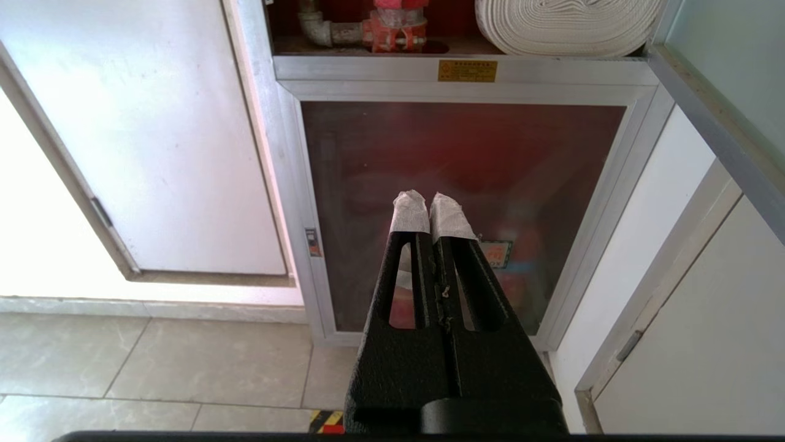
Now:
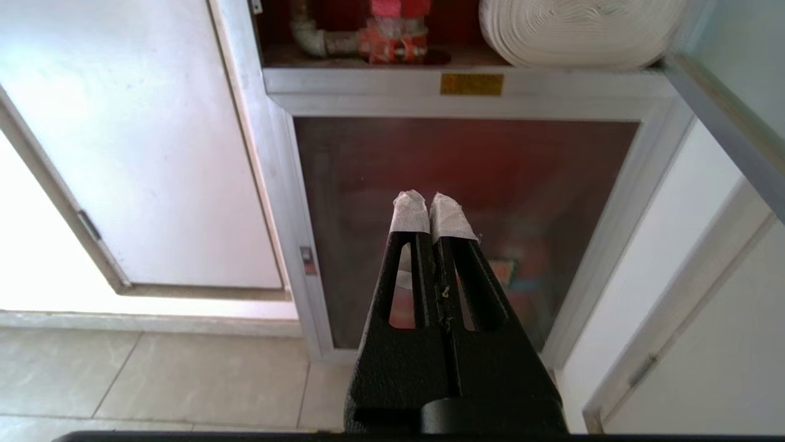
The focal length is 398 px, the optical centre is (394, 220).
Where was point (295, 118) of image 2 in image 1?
[303, 102]
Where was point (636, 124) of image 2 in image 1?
[623, 108]
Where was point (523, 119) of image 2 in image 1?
[516, 104]
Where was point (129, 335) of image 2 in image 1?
[137, 320]
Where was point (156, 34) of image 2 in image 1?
[170, 25]
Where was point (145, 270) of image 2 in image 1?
[154, 257]
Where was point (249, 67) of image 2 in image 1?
[260, 55]
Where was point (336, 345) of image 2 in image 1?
[339, 327]
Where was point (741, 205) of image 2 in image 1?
[716, 187]
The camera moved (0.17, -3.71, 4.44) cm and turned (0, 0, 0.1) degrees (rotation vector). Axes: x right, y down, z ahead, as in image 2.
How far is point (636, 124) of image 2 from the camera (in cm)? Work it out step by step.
In image 1: (623, 108)
Lens distortion: small
Without the rotation = (623, 108) rotated by (0, 0, -0.1) degrees = (623, 108)
Parallax in y = 108 - 124 = -16 px
Pixels from centre = 108 - 220 = -112 px
Depth = (focal length * move down - pixels from centre * move ahead) / parallax = (398 * (-3.71) - (-112) * 4.44) / (-16) = (-1476.58 - (-497.28)) / (-16) = -979.3 / (-16) = 61.2 cm
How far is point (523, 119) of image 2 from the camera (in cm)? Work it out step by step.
In image 1: (516, 104)
Lens distortion: small
Without the rotation = (516, 104) rotated by (0, 0, -0.1) degrees = (516, 104)
Parallax in y = 104 - 119 = -15 px
Pixels from centre = 104 - 220 = -116 px
Depth = (focal length * move down - pixels from centre * move ahead) / parallax = (398 * (-3.71) - (-116) * 4.44) / (-15) = (-1476.58 - (-515.04)) / (-15) = -961.54 / (-15) = 64.1 cm
